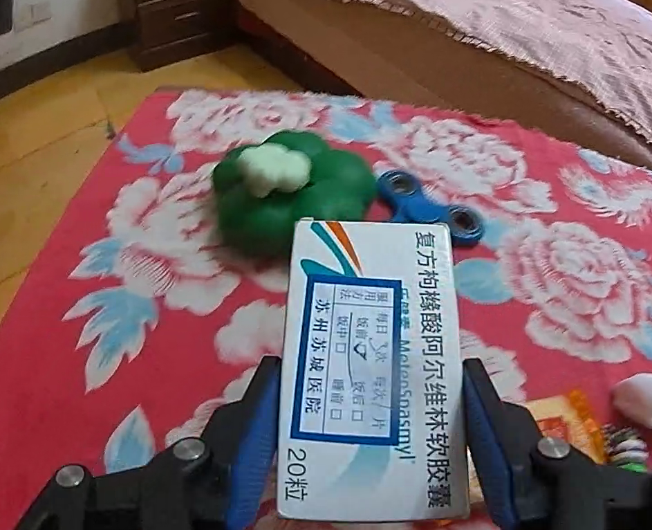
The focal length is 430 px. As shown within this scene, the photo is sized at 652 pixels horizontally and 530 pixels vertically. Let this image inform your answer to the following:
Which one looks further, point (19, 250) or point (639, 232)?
point (19, 250)

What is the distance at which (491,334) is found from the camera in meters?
0.205

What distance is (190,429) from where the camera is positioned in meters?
0.167

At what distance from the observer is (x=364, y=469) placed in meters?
0.097

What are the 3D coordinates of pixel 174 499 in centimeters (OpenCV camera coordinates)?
(-2.8, 4.2, 6.5)

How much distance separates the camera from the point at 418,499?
92mm

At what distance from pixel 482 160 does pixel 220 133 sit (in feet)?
0.640

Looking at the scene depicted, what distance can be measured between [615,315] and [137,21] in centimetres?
161.6

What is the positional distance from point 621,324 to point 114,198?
32.7 centimetres

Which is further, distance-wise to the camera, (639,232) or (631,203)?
(631,203)

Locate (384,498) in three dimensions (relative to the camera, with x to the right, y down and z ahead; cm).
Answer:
(1.3, 5.8, 9.3)

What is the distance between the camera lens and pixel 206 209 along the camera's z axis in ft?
0.805

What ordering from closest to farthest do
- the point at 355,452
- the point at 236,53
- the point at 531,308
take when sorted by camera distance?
the point at 355,452
the point at 531,308
the point at 236,53

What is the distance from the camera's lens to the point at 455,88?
833mm

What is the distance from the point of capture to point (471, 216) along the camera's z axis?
0.813 ft

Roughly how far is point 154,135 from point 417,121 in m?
0.205

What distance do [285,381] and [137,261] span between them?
0.148 metres

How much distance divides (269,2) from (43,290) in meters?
1.337

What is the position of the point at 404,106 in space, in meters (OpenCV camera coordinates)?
(0.064, -0.133, 0.334)

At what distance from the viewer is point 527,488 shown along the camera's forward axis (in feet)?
0.216

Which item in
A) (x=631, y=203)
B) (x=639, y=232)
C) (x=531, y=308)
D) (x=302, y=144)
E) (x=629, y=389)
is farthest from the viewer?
(x=631, y=203)

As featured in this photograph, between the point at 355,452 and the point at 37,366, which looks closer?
the point at 355,452

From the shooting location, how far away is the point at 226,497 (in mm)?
71
